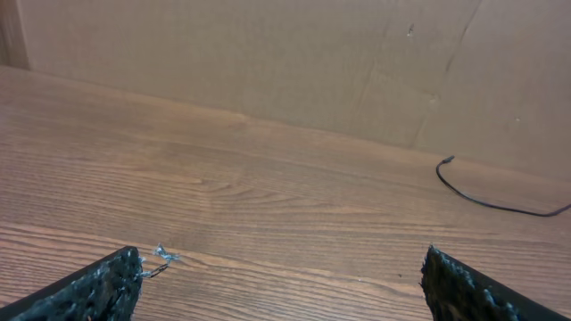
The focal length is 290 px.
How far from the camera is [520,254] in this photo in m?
0.40

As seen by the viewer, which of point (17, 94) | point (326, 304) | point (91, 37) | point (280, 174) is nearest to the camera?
point (326, 304)

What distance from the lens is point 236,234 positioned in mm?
322

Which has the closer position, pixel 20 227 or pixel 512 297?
pixel 512 297

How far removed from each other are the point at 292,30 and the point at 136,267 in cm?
53.1

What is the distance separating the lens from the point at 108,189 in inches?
13.46

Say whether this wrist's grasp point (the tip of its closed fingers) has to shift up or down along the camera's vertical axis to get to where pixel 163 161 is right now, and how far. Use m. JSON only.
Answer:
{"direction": "up", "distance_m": 0.033}

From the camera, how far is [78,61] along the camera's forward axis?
1.889ft

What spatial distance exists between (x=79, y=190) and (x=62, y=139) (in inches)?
4.99

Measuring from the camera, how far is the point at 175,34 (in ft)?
1.80

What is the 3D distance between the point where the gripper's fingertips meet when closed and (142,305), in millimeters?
202

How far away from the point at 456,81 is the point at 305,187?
40.1 centimetres

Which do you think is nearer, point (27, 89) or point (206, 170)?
point (206, 170)

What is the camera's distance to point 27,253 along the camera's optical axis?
253 mm

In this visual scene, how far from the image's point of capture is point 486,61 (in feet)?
1.83

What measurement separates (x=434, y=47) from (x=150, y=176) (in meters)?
0.55

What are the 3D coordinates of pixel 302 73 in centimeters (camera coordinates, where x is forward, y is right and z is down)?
(57.9, 3.2, -17.5)

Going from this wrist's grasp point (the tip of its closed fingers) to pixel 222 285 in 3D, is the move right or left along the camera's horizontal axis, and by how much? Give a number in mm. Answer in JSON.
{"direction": "left", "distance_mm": 58}

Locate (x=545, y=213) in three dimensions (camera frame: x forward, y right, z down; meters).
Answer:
(0.514, 0.464, 0.094)

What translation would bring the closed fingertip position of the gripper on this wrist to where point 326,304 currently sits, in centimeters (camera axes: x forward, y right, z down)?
(17.6, 3.8, 10.1)

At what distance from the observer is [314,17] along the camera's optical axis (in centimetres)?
52.9

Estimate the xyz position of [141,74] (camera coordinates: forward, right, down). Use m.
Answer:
(0.586, -0.295, -0.176)

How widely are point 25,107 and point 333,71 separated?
53.3 cm

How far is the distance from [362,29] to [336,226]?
376mm

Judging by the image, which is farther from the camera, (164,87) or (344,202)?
(164,87)

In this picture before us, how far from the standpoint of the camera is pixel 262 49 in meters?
0.56

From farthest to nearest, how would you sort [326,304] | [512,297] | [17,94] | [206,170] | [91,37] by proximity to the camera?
[91,37]
[17,94]
[206,170]
[326,304]
[512,297]
